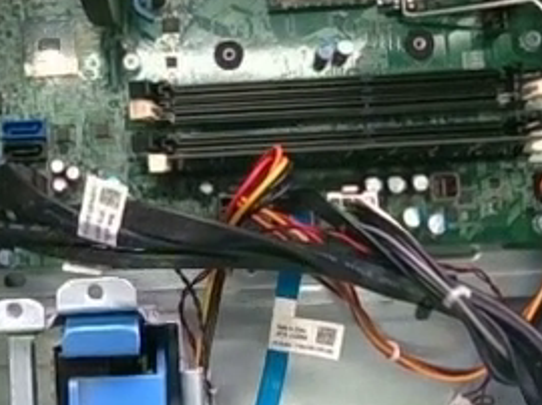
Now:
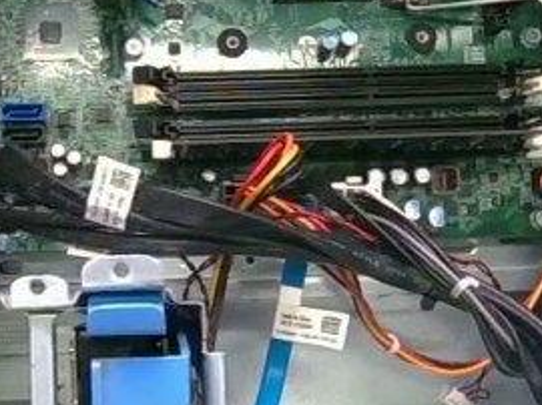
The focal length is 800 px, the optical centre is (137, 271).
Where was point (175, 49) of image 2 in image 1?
[172, 62]
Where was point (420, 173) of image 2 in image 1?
[418, 180]
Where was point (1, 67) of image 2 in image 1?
[1, 85]
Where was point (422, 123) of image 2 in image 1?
[420, 130]
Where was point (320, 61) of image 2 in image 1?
[316, 70]
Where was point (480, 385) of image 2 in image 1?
[485, 392]
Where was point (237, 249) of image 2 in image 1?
[229, 263]
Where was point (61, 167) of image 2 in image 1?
[60, 182]
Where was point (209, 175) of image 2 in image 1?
[207, 187]
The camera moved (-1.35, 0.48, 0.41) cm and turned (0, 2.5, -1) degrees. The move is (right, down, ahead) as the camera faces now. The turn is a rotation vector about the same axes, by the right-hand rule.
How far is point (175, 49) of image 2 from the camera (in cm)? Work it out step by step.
Match in image 1: (172, 62)
Lens distortion: small
Without the rotation = (172, 62) rotated by (0, -2.5, 1) degrees = (141, 63)
Parallax in x = 141 − 175 = -34 px
Pixels from centre = 141 − 137 = 4 px
Depth = (focal length × move right − pixels from centre × move ahead) / parallax = (800 × (-1.35) − 4 × 0.41) / (-34) = (-1080 − 1.64) / (-34) = -1081.64 / (-34) = 31.8 cm
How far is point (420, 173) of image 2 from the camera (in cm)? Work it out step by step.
Match in image 1: (418, 180)
Lens distortion: small
Without the rotation = (418, 180) rotated by (0, -2.5, 1) degrees = (381, 186)
Parallax in x = 381 − 420 = -39 px
Pixels from centre = 381 − 137 = 244 px
Depth = (focal length × move right − pixels from centre × move ahead) / parallax = (800 × (-1.35) − 244 × 0.41) / (-39) = (-1080 − 100.04) / (-39) = -1180.04 / (-39) = 30.3 cm
